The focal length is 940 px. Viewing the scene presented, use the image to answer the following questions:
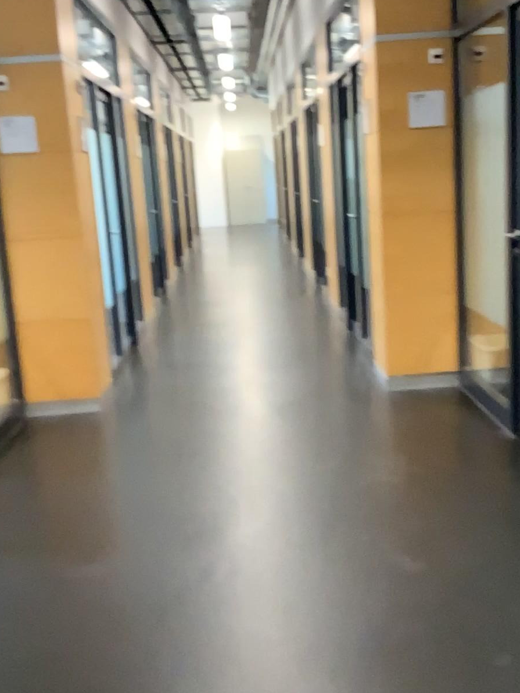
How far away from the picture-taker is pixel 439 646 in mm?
2720

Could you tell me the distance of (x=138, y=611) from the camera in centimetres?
307

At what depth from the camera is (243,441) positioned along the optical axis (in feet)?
16.2

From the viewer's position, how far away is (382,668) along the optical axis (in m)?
2.63

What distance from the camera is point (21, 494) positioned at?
171 inches

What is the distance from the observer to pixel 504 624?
2.82 m

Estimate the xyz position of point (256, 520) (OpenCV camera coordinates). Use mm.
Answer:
(-14, 710, 3816)

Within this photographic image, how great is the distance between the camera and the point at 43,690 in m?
2.64

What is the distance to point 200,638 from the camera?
2.87 metres

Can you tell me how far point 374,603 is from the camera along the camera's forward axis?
3.02 meters
